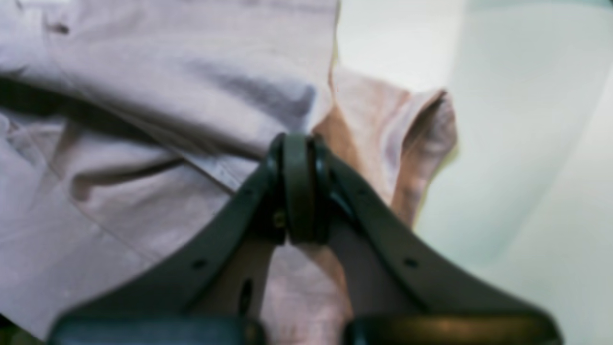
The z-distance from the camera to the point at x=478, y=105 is 17.8 cm.
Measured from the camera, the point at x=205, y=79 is 14.4 cm away.
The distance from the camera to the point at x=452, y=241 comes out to 17.1 cm.
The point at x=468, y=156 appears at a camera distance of 17.5 cm.
